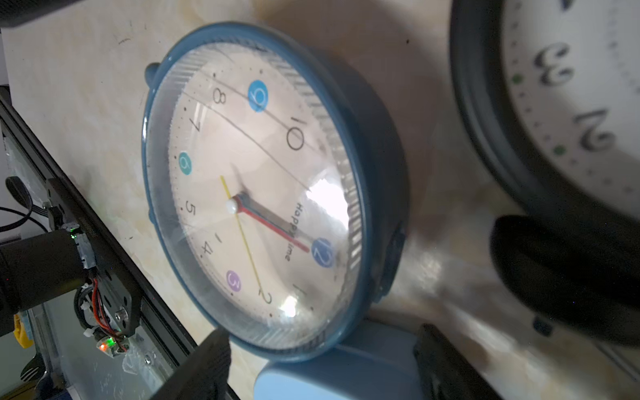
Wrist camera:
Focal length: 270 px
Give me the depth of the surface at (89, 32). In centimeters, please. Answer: It's about 21.5 cm away.
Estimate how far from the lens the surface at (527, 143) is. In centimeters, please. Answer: Maybe 5.0 cm.
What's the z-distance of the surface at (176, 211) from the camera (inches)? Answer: I'd say 5.5 in.
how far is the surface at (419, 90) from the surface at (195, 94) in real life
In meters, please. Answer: Estimated: 0.088 m.
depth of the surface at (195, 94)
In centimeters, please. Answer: I'd say 11.1 cm.
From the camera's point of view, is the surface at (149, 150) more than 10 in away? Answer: no
